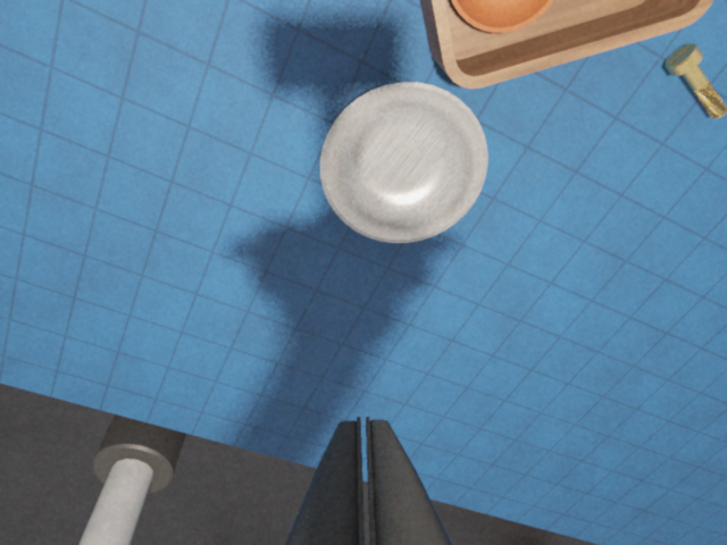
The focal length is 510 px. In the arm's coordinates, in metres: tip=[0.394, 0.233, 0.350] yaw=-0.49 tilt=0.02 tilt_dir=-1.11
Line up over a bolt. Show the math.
Bolt: pixel (695, 77)
Going straight down, the gripper lands at: (344, 90)
Offset right in the image ≈ 0.262 m
Offset up in the image ≈ 0.002 m
Image right, in the arm's axes = (cos(yaw), sin(yaw)) = (cos(-0.49), sin(-0.49)) = (0.882, -0.471)
Image up, in the arm's axes = (-sin(yaw), cos(yaw)) = (0.471, 0.882)
Move = offset right * image right + offset up * image up = 0.262 * (0.882, -0.471) + 0.002 * (0.471, 0.882) = (0.232, -0.122) m
Target = tip + move = (0.394, 0.233) + (0.232, -0.122) = (0.626, 0.111) m
Length of the move = sqrt(0.232^2 + (-0.122)^2) = 0.262 m
Lined up before the move (within 0.02 m)? 0.262 >= 0.02, so no
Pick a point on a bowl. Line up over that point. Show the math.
Bowl: pixel (403, 162)
Going straight down, the gripper lands at: (344, 90)
Offset right in the image ≈ 0.045 m
Offset up in the image ≈ -0.060 m
Image right, in the arm's axes = (cos(yaw), sin(yaw)) = (cos(-0.49), sin(-0.49)) = (0.882, -0.471)
Image up, in the arm's axes = (-sin(yaw), cos(yaw)) = (0.471, 0.882)
Move = offset right * image right + offset up * image up = 0.045 * (0.882, -0.471) + (-0.060) * (0.471, 0.882) = (0.011, -0.074) m
Target = tip + move = (0.394, 0.233) + (0.011, -0.074) = (0.405, 0.159) m
Length of the move = sqrt(0.011^2 + (-0.074)^2) = 0.075 m
Lined up before the move (within 0.02 m)? 0.075 >= 0.02, so no
